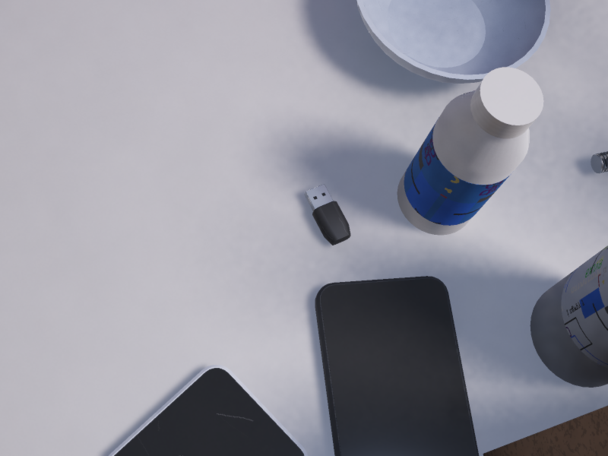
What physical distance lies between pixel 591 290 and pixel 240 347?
0.576ft

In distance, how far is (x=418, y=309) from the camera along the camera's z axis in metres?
0.470

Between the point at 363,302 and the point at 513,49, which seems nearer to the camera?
the point at 363,302

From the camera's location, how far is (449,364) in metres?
0.461

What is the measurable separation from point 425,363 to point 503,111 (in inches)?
5.54

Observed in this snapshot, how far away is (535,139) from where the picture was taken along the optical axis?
0.531 m

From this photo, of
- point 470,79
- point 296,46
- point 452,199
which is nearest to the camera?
point 452,199

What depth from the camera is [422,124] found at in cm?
52.2

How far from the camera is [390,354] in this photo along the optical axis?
458 mm

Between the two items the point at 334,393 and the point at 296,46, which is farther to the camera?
the point at 296,46

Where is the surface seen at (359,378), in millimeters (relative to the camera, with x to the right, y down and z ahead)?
(28, 76, 451)

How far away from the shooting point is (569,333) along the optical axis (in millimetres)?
443

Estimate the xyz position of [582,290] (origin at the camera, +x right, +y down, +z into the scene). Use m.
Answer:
(0.134, 0.030, 0.427)

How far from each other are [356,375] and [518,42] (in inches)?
8.90

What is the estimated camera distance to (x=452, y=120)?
421 millimetres

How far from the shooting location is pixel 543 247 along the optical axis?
19.88 inches

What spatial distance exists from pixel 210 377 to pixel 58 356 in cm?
7.6
